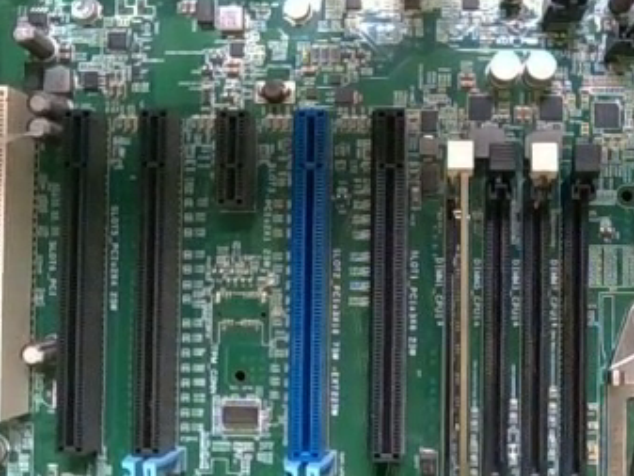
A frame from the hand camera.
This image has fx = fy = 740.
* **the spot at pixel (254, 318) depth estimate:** 20.3 cm.
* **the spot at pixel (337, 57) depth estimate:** 20.5 cm.
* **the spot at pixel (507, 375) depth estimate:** 19.0 cm.
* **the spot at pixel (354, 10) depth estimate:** 20.5 cm.
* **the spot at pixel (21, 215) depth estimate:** 20.7 cm.
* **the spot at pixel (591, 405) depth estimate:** 18.7 cm.
